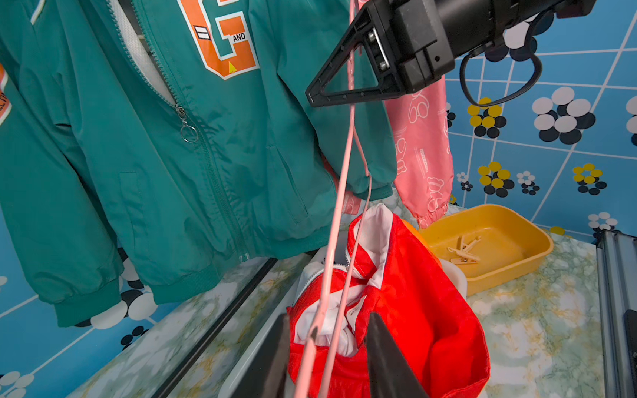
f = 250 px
(1) i need the depth for the green jacket near [148, 149]
Measure in mm. Tell me briefly.
Solution: About 297 mm.
(2) Which object lies further away from the lens, the spot at [619, 389] or the spot at [394, 376]? Tell me briefly.
Solution: I think the spot at [619, 389].
(3) how far is the spot at [374, 43] from the green jacket near [148, 149] in real life
Measure in mm. Tell me briefly.
Solution: Around 275 mm.
